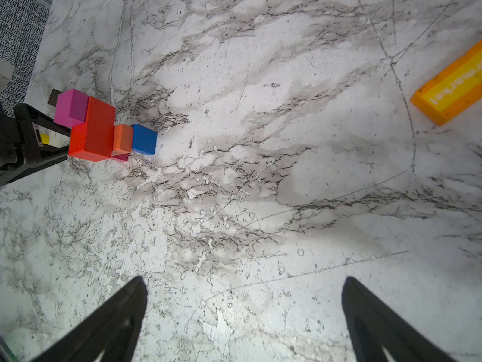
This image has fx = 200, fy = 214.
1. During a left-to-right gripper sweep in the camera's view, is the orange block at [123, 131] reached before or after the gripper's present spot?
before
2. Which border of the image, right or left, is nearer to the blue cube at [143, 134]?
left
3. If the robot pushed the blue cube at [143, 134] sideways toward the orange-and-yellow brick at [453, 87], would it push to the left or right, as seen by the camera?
right
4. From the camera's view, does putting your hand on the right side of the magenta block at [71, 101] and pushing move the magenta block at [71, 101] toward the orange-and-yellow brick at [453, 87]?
no
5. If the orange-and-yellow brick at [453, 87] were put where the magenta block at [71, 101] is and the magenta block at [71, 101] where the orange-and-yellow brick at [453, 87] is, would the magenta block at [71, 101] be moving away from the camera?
no
